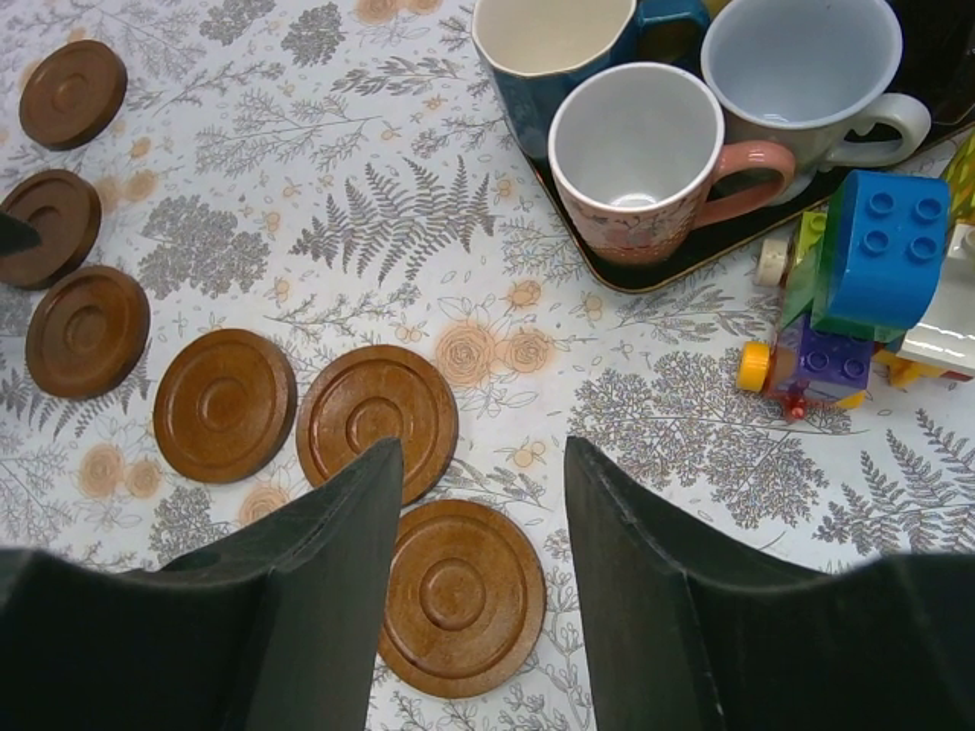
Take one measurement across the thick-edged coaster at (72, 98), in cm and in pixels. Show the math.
Actual size ~ 10.8 cm
Edges: (31, 137), (115, 53)
Apparent size = sqrt((115 - 31)**2 + (137 - 53)**2) = 119 px
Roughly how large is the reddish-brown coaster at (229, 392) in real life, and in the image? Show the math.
Actual size ~ 10.8 cm
Edges: (189, 478), (259, 337)
Apparent size = sqrt((259 - 189)**2 + (478 - 337)**2) = 157 px
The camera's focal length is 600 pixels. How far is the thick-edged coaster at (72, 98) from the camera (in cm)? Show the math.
Distance from the camera = focal length * actual size / apparent size = 600 * 10.8 / 119 = 54.5 cm
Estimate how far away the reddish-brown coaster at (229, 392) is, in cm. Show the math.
Distance from the camera = focal length * actual size / apparent size = 600 * 10.8 / 157 = 41.3 cm
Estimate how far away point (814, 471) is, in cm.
32.3
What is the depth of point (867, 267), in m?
0.224
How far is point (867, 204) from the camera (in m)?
0.225
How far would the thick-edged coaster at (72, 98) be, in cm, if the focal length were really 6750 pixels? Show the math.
Distance from the camera = focal length * actual size / apparent size = 6750 * 10.8 / 119 = 612.6 cm
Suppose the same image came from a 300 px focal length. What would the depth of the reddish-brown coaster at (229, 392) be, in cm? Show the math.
Distance from the camera = focal length * actual size / apparent size = 300 * 10.8 / 157 = 20.6 cm
